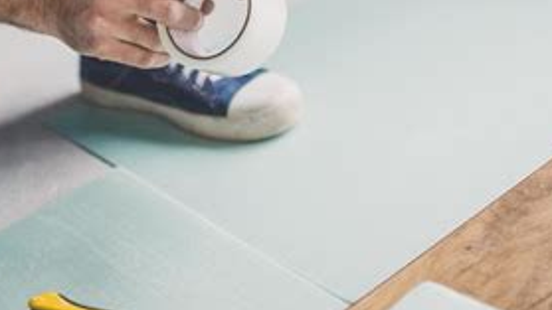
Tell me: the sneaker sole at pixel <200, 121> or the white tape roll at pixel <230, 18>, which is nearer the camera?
The white tape roll
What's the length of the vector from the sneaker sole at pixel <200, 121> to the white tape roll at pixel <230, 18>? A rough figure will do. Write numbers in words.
Thirty centimetres
